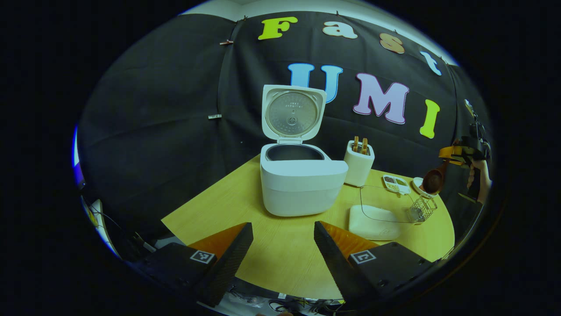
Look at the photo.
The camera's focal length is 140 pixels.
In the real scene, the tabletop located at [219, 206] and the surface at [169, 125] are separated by 628 mm, point to point.
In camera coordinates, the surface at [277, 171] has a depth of 297 mm.
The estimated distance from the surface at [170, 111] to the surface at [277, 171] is 768 mm.
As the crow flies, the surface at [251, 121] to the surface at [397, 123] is 933 mm.
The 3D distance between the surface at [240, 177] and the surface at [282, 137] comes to 258 mm.
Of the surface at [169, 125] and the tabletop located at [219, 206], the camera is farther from the surface at [169, 125].
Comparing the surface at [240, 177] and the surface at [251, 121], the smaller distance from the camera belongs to the surface at [240, 177].
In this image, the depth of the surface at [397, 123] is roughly 585 mm.
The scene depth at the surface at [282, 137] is 552 mm.
